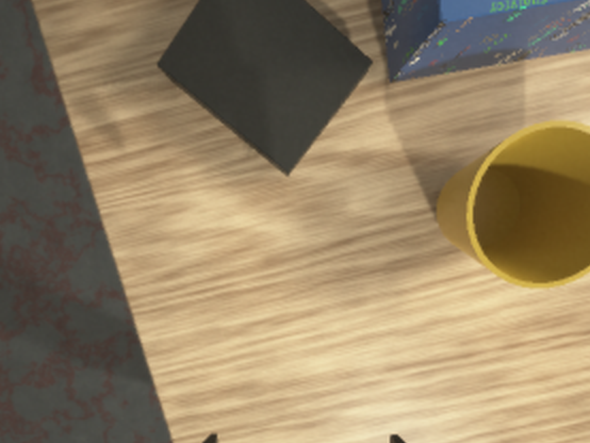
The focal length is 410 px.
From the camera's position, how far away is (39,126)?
112.5 cm

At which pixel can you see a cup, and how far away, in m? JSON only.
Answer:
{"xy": [539, 205], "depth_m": 0.272}

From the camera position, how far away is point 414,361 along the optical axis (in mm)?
293

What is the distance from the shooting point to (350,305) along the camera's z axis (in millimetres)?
291

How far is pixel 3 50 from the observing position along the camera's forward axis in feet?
3.68

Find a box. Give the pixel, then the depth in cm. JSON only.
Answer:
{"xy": [263, 60], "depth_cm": 25.5}

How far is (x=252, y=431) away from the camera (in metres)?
0.29

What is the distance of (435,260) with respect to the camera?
0.29m

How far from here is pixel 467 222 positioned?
8.45 inches
